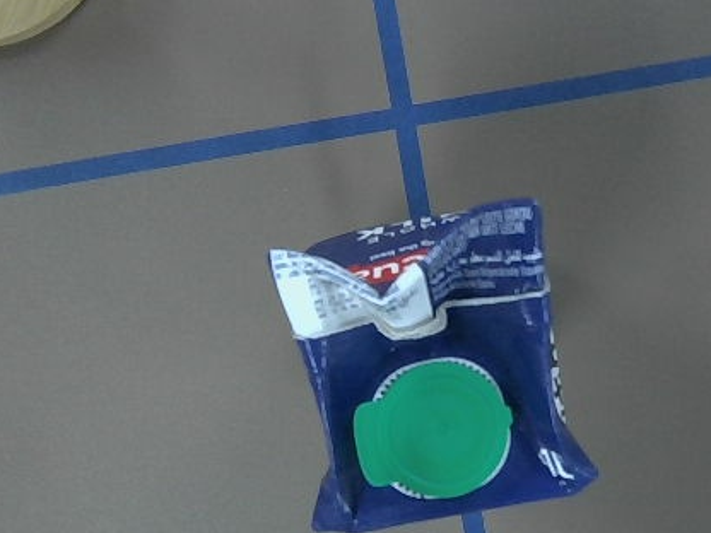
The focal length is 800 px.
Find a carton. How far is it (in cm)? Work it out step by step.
Position in the image: (438, 388)
Edge pixels: (313, 388), (555, 344)
Apparent span = sqrt((555 - 313)**2 + (388 - 344)**2) = 246 px
Real span ~ 5.5 cm
Distance = focal length * real span / apparent span = 800 * 5.5 / 246 = 17.9 cm
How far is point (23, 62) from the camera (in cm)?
36.8
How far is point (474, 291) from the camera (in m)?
0.182
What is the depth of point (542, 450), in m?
0.190
